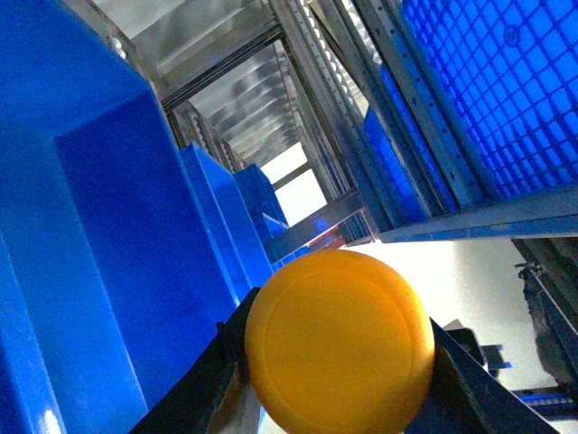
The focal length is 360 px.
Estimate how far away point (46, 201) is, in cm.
49.6
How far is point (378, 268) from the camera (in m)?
0.075
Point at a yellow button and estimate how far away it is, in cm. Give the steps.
Position in the image: (340, 336)
Edges: (246, 342), (433, 342)
Size in the image = 433 − 246 = 187 px
True size ≈ 3.8 cm
Distance = focal length × true size / size in the image = 360 × 3.8 / 187 = 7.3 cm
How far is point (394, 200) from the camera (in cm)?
99.0
